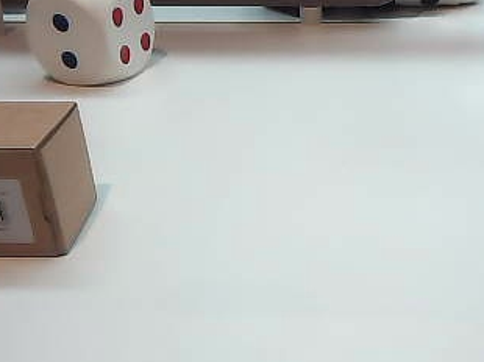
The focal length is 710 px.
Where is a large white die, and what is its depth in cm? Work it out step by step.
Pixel: (91, 17)
Endpoints: (27, 27), (153, 27)
Size in the image = 153 - 27 = 126 px
Real size ≈ 10.6 cm
Depth = focal length · real size / size in the image = 710 · 10.6 / 126 = 59.7 cm
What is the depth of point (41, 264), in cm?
39.2
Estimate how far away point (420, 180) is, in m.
0.46
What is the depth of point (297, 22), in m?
0.77
